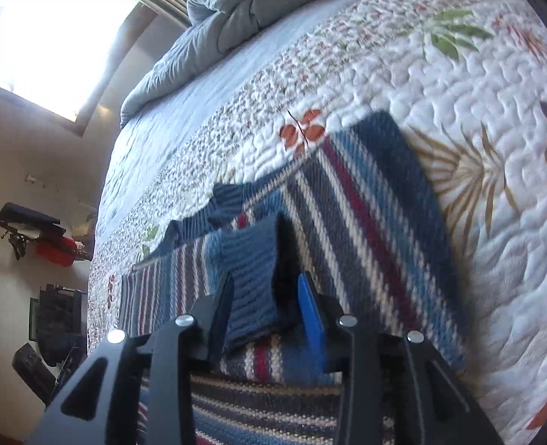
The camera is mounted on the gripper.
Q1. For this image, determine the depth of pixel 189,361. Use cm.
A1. ~6.4 cm.

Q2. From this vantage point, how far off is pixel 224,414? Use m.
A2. ~0.165 m.

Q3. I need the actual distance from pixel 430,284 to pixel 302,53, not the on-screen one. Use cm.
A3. ~34.8 cm.

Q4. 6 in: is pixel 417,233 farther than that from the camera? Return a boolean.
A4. False

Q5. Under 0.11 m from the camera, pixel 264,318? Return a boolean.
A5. False

